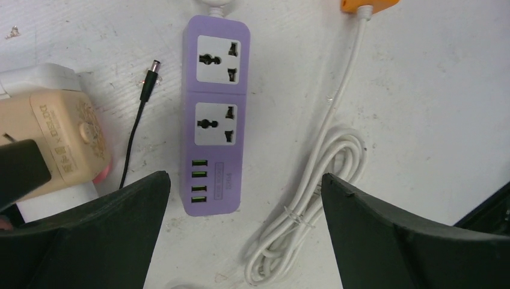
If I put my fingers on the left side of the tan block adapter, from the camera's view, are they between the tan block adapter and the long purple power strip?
No.
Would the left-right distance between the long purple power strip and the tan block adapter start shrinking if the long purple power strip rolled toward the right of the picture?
No.
